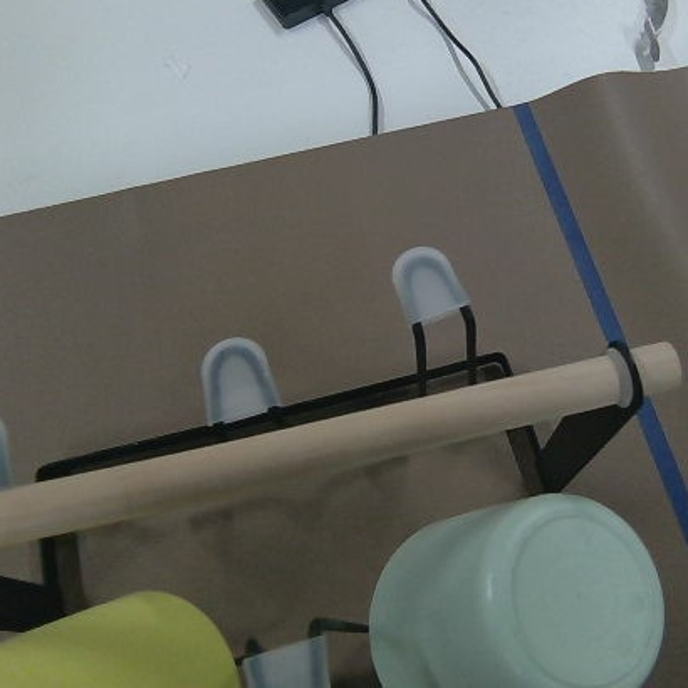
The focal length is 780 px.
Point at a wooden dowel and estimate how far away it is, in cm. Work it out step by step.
Location: (229, 470)
Endpoints: (257, 437), (268, 485)
Span in the image = √((268 - 257)² + (485 - 437)²) = 49 px
Real span ≈ 1.2 cm
Depth = focal length × real span / span in the image = 780 × 1.2 / 49 = 19.1 cm
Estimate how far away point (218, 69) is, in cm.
59.8
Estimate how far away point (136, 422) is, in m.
0.381
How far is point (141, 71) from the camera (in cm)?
59.6
